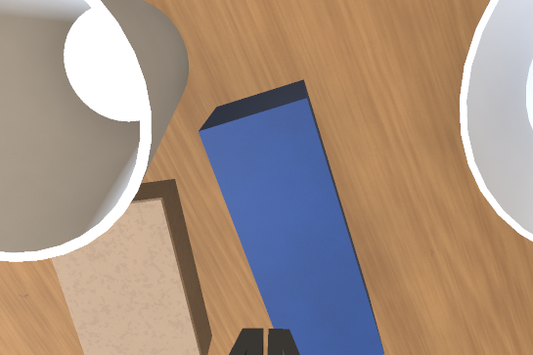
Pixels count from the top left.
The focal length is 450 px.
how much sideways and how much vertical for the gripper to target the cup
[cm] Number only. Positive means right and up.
[-10.4, +2.3]

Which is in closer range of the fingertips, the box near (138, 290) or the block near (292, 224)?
block

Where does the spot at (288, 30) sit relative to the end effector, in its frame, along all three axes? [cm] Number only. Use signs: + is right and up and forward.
[+0.6, +4.8, +14.7]

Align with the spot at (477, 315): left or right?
right

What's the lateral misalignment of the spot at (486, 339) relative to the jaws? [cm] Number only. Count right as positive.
+12.2

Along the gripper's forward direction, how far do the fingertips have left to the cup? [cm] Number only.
11.8

